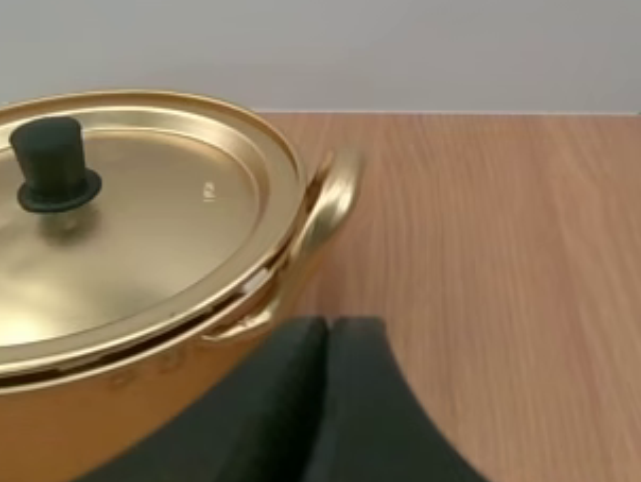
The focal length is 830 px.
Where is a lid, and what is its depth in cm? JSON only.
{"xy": [7, 260], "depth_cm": 25.8}
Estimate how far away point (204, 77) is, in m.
0.495
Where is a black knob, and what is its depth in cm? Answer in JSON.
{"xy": [54, 164], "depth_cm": 27.4}
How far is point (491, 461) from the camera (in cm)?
28.0
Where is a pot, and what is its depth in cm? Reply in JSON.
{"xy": [28, 410], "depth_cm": 23.2}
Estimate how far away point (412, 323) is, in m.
0.339
